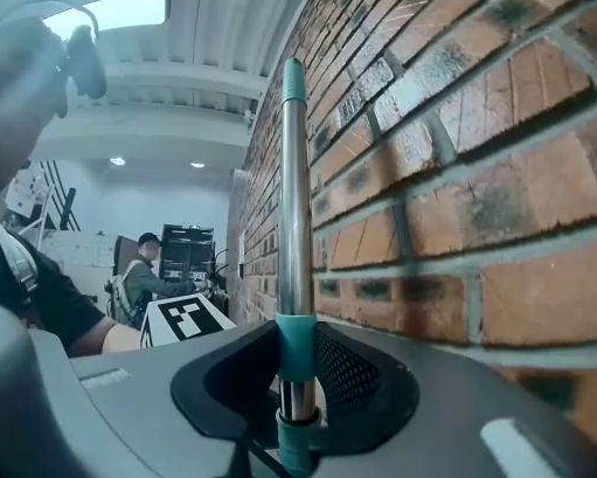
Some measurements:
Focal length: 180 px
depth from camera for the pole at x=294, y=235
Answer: 10.9 cm.
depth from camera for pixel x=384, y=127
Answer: 15.3 cm.
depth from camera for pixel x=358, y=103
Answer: 18.8 cm.
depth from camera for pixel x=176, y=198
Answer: 417.0 cm.
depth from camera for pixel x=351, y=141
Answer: 20.3 cm.
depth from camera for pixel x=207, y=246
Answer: 454.7 cm.
